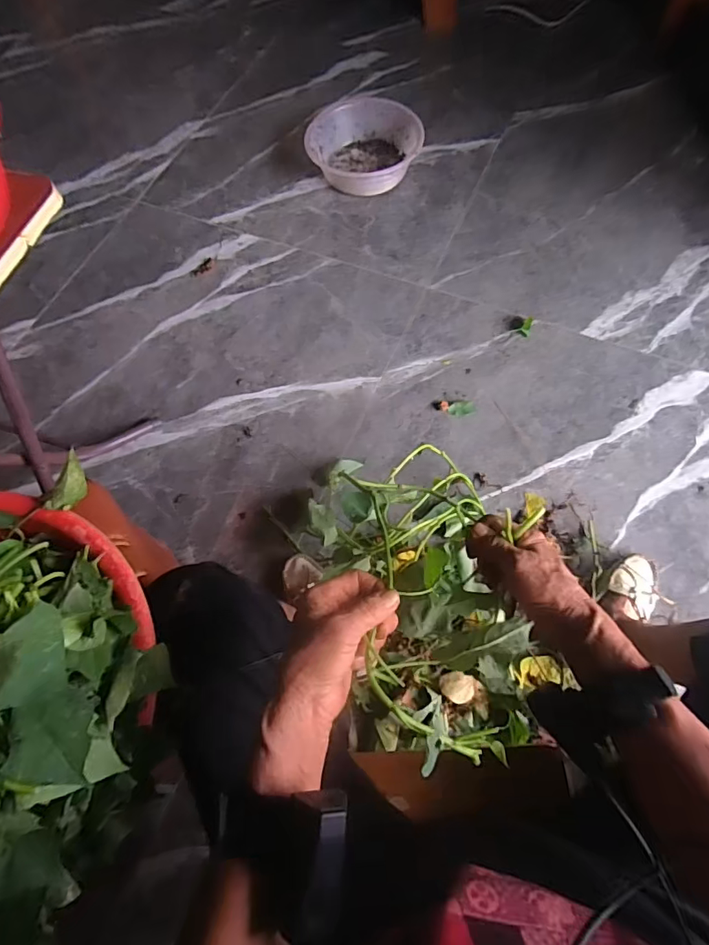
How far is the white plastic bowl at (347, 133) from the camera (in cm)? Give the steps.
Edge pixels: (303, 146), (423, 146)
Actual size ≈ 28.1 cm
Size in the image = 423 - 303 = 120 px
Focal length ≈ 500 px
Distance = focal length · actual size / size in the image = 500 · 28.1 / 120 = 117.1 cm
